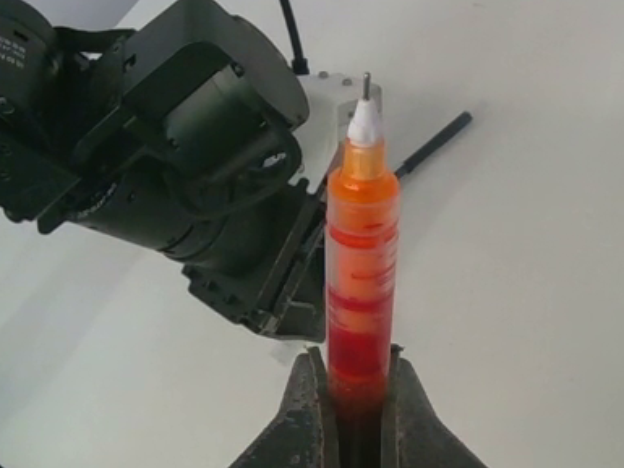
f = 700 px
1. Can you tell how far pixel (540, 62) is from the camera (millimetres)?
Around 546 mm.
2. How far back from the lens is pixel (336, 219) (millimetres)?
Its depth is about 97 mm.
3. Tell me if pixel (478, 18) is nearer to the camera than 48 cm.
Nope.
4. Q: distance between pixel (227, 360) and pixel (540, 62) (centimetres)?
The distance is about 33.2 cm.
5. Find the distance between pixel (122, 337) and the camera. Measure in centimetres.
56.6 cm.
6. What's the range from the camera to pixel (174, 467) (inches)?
About 18.6 in.
